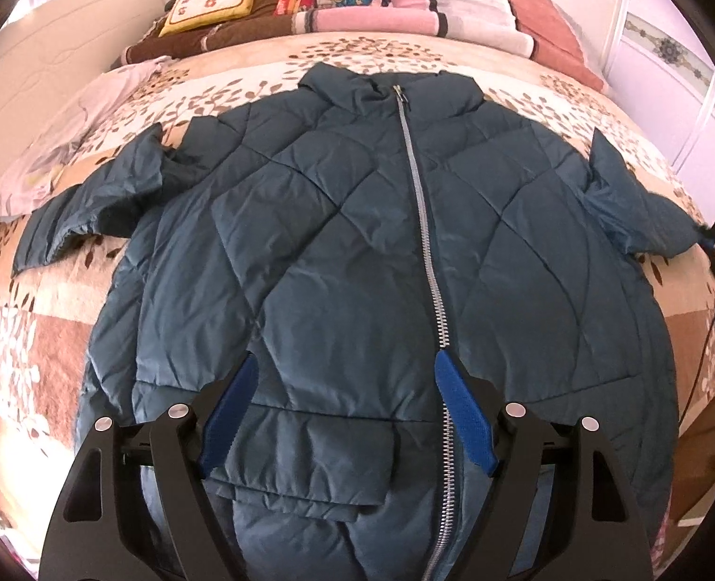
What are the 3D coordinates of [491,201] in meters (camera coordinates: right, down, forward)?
(0.117, -0.077, 0.223)

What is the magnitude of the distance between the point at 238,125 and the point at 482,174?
259mm

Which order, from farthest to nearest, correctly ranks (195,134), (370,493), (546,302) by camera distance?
(195,134), (546,302), (370,493)

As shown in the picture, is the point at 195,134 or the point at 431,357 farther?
the point at 195,134

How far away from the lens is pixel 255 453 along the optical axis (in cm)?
12.3

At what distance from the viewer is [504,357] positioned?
0.505ft

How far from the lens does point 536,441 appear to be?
0.057 meters

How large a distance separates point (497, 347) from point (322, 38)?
0.789 meters

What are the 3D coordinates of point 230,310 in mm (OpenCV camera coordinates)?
(-77, 13, 162)

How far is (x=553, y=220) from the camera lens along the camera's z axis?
0.691 ft

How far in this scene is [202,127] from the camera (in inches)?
9.88

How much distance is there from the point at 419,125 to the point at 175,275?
28.5 cm

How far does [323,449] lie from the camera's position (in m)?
0.126

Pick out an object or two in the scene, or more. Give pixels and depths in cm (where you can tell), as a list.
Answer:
- bedspread (45,320)
- jacket (332,244): 19.9 cm
- pillows (373,19)
- zip (433,282): 18.8 cm
- pale lilac garment (64,137)

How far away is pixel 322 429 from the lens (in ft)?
0.434

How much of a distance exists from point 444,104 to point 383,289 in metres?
0.273

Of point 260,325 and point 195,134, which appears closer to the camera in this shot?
point 260,325

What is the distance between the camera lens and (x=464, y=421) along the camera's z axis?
0.264ft
